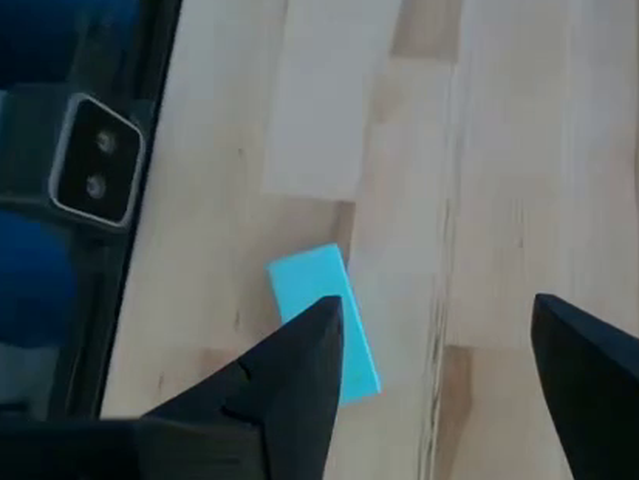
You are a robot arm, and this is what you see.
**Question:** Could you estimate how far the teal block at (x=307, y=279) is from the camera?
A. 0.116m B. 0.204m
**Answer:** B

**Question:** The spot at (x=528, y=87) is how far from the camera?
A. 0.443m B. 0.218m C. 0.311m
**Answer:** B

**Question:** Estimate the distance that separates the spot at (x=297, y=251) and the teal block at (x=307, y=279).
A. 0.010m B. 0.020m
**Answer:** B

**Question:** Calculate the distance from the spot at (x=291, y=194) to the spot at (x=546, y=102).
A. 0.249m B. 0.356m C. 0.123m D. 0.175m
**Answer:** C

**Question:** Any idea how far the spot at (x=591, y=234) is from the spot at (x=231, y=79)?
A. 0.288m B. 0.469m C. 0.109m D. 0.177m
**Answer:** D

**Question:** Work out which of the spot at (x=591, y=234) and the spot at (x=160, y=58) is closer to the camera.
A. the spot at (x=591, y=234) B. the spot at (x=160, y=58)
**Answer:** A

